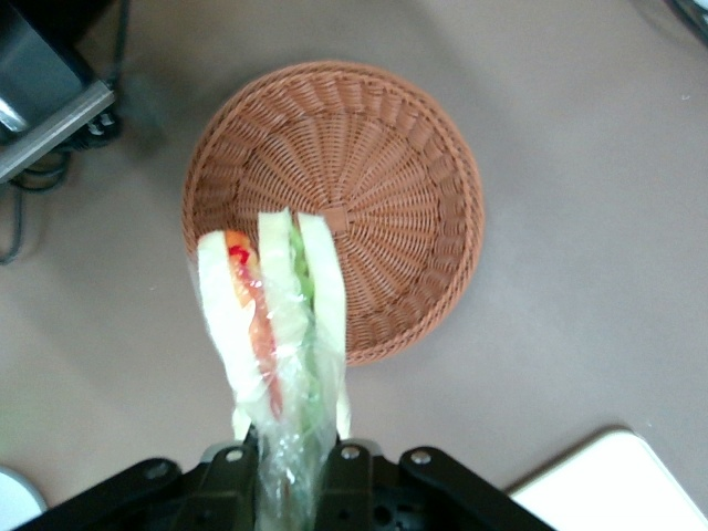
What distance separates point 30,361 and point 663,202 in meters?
0.749

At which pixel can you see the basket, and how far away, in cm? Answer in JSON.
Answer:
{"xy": [376, 144], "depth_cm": 43.2}

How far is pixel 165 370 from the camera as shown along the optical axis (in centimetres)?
51.8

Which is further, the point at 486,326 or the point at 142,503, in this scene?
the point at 486,326

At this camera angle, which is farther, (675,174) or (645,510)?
(645,510)

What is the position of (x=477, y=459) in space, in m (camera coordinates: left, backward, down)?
(-0.145, -0.515, 0.227)

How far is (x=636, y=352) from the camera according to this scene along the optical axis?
47.4cm

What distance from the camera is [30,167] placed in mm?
469

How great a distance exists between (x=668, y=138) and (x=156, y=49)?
528 millimetres

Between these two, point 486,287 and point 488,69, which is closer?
point 488,69

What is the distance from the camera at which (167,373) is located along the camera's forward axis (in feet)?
1.704

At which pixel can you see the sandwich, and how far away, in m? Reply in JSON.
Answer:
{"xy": [276, 331], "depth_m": 0.150}

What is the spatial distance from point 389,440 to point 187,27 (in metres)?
0.508

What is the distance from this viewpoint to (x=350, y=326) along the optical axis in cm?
46.5

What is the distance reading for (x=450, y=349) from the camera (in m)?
0.488

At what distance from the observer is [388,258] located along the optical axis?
454 millimetres

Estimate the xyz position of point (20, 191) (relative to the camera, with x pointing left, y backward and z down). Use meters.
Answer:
(0.378, -0.479, -0.089)

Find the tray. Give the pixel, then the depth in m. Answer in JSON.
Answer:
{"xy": [618, 488], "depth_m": 0.507}

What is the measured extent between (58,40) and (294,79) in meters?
0.234

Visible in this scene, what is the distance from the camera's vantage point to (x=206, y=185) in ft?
1.398
